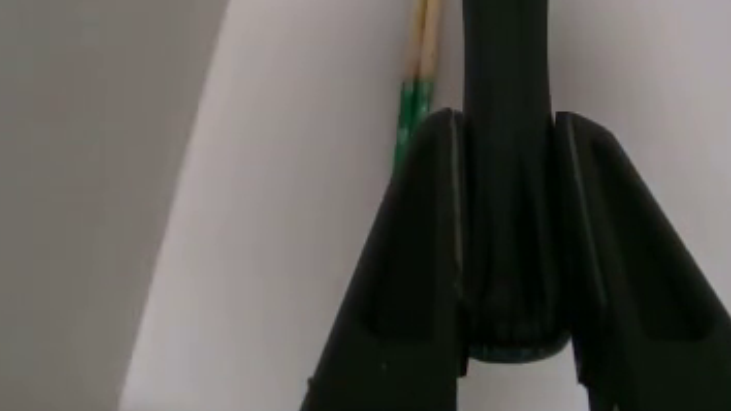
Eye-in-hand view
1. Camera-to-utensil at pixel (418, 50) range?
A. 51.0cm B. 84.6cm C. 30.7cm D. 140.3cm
C
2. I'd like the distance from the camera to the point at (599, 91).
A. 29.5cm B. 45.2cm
A
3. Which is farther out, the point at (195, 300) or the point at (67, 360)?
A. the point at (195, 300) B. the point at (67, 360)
A
